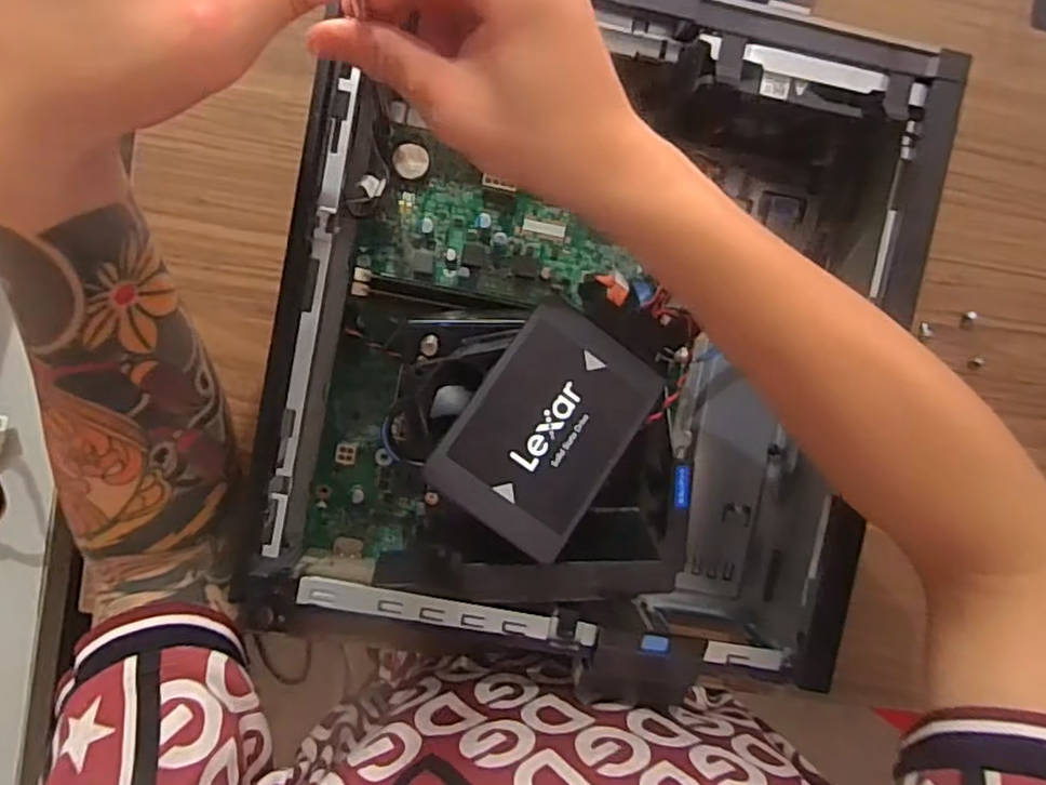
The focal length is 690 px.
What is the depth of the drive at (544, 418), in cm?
30.1
